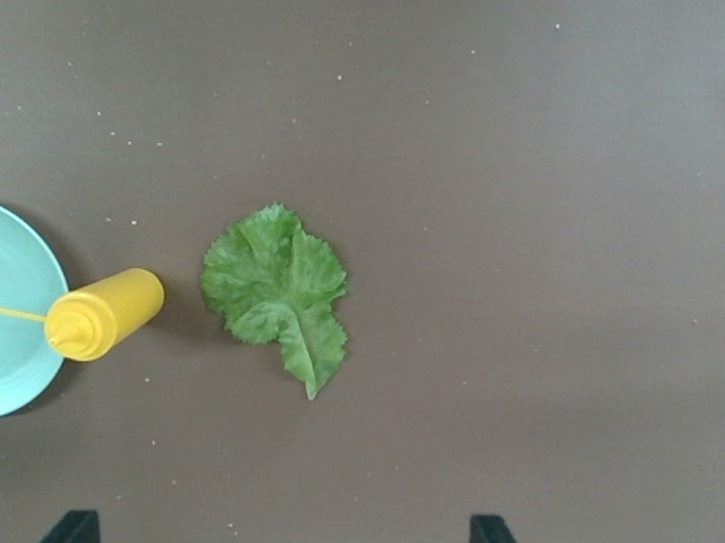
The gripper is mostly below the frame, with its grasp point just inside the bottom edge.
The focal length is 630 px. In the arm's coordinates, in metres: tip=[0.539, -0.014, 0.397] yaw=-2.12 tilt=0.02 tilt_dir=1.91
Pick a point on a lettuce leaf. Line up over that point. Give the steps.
Lettuce leaf: at (272, 280)
Spot straight below the gripper: (322, 309)
Offset right in the picture ≈ -0.043 m
Offset up in the picture ≈ 0.026 m
Picture right, in the arm's axes = (cos(yaw), sin(yaw)) = (cos(-2.12), sin(-2.12)) = (-0.522, -0.853)
Picture up, in the arm's axes = (-sin(yaw), cos(yaw)) = (0.853, -0.522)
Move = offset right · picture right + offset up · picture up = -0.043 · (-0.522, -0.853) + 0.026 · (0.853, -0.522) = (0.045, 0.023) m
Target = tip + move = (0.539, -0.014) + (0.045, 0.023) = (0.584, 0.009) m
Length of the move = √(0.045² + 0.023²) = 0.051 m
Lined up before moving (within 0.02 m)? 0.051 ≥ 0.02, so no
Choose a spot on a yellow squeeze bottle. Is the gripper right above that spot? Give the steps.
Yellow squeeze bottle: at (91, 317)
Spot straight below the gripper: (322, 309)
Offset right in the picture ≈ -0.147 m
Offset up in the picture ≈ 0.018 m
Picture right, in the arm's axes = (cos(yaw), sin(yaw)) = (cos(-2.12), sin(-2.12)) = (-0.522, -0.853)
Picture up, in the arm's axes = (-sin(yaw), cos(yaw)) = (0.853, -0.522)
Move = offset right · picture right + offset up · picture up = -0.147 · (-0.522, -0.853) + 0.018 · (0.853, -0.522) = (0.092, 0.116) m
Target = tip + move = (0.539, -0.014) + (0.092, 0.116) = (0.631, 0.102) m
Length of the move = √(0.092² + 0.116²) = 0.148 m
Lined up (within 0.02 m)? 0.148 ≥ 0.02, so no
